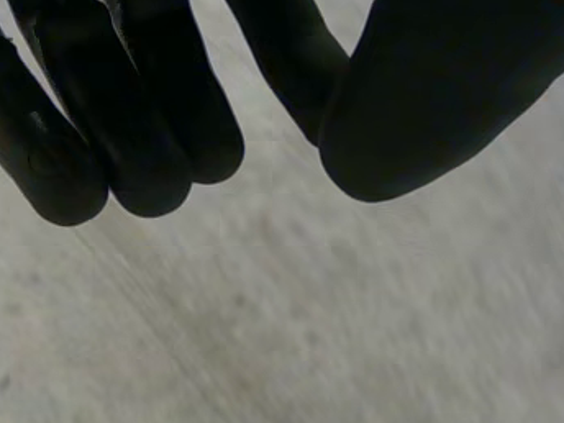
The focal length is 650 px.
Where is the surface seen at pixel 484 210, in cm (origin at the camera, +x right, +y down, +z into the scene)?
(23.7, -0.1, 78.5)

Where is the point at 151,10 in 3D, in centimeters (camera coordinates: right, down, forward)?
(-2.9, -4.4, 14.0)

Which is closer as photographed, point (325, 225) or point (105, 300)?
point (105, 300)

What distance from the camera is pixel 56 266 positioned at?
1.782 feet

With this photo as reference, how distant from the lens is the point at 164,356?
54.7cm

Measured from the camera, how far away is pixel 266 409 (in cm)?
56.3

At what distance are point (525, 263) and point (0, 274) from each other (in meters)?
0.576

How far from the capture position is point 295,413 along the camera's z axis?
57.3 centimetres

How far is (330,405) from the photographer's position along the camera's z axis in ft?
1.937

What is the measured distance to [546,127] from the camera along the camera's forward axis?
0.901 metres

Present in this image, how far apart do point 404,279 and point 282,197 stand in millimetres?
155

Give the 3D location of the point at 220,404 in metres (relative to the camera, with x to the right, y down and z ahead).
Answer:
(-0.053, 0.166, 0.549)

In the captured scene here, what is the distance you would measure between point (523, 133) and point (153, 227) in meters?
0.530

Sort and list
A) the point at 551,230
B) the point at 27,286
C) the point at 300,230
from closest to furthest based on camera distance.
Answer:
1. the point at 27,286
2. the point at 300,230
3. the point at 551,230

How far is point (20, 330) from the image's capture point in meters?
0.507

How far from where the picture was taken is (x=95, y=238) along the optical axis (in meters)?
0.568

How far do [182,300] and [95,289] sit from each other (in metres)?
0.079

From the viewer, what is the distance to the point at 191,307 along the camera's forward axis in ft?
1.895

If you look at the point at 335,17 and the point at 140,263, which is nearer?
the point at 140,263

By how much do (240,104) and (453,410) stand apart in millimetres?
384

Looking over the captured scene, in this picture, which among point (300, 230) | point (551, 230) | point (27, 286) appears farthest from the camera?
point (551, 230)

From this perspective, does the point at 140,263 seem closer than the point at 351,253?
Yes

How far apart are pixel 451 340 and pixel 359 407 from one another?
0.452 feet
